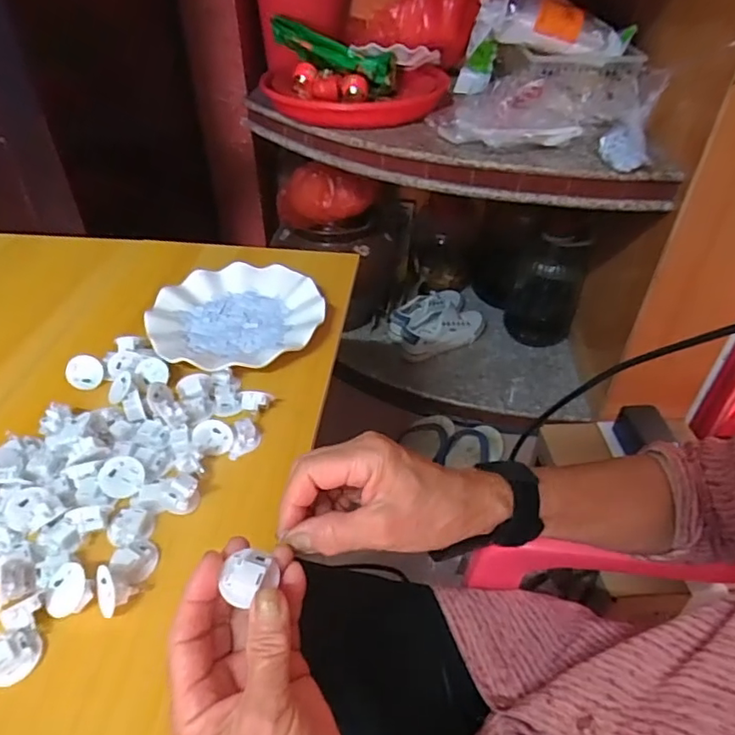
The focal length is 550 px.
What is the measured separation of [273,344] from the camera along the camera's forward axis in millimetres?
577

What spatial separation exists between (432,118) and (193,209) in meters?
0.592

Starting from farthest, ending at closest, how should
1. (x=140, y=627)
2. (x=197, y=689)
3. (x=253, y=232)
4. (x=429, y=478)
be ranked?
(x=253, y=232) → (x=140, y=627) → (x=429, y=478) → (x=197, y=689)

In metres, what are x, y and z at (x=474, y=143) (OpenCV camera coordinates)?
(0.173, -0.362, 0.892)

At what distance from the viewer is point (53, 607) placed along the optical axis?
1.184 feet

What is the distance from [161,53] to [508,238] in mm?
854

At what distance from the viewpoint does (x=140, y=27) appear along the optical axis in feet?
3.473

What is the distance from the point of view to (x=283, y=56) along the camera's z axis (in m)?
1.200

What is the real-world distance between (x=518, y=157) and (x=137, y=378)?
668 mm

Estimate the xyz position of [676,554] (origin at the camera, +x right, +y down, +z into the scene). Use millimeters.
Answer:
(229, 138, 410)

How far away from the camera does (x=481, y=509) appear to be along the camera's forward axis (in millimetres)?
343

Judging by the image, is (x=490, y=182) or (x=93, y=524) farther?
(x=490, y=182)

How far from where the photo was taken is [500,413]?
1.203m

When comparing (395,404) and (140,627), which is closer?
(140,627)

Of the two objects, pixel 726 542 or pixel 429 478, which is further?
pixel 726 542

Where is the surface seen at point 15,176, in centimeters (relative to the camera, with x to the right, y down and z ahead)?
(-46.1, -25.0, 72.6)

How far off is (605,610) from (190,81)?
118.3cm

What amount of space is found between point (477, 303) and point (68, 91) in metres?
1.023

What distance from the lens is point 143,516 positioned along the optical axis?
411 millimetres

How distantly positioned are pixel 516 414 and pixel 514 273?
0.386 meters

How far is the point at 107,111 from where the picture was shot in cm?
111.2

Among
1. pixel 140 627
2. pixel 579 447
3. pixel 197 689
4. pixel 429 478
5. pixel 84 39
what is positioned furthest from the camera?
pixel 84 39

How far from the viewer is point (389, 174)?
955mm
